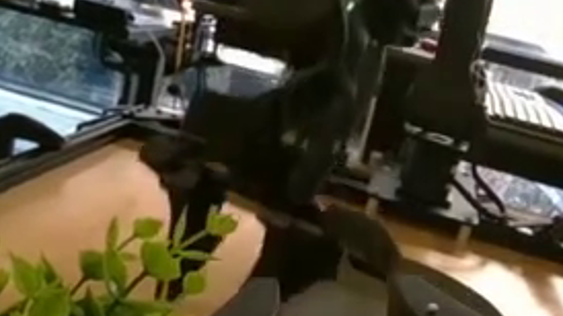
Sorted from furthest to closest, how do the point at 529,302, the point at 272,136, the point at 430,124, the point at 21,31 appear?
the point at 21,31 > the point at 430,124 > the point at 529,302 > the point at 272,136

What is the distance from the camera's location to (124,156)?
75.8 cm

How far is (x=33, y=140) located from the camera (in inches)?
26.76

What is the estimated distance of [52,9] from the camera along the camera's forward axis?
208.2 centimetres

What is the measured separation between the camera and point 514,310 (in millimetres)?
595

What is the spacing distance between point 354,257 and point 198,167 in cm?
11.6

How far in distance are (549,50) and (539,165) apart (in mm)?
2005

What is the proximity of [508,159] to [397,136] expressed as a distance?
0.393 meters

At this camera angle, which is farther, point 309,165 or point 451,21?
point 451,21

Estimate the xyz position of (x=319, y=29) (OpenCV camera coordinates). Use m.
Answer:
(0.021, -0.071, 0.375)

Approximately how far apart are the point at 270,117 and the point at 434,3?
0.171 meters

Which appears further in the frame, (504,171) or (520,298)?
(504,171)

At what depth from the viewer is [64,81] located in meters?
3.884

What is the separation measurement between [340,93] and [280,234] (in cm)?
9.2

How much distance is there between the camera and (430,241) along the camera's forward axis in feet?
2.368

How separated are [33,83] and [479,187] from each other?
3.584m

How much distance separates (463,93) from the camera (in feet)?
2.316

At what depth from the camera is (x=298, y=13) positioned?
0.373m

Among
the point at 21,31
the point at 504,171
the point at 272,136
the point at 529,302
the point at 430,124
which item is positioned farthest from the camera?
the point at 21,31

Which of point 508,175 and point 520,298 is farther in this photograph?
point 508,175

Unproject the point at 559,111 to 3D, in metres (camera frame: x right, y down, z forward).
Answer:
(0.531, -0.087, 1.276)

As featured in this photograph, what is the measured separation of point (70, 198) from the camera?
61.3cm

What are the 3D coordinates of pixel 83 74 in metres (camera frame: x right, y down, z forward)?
(-1.138, -0.474, 3.841)
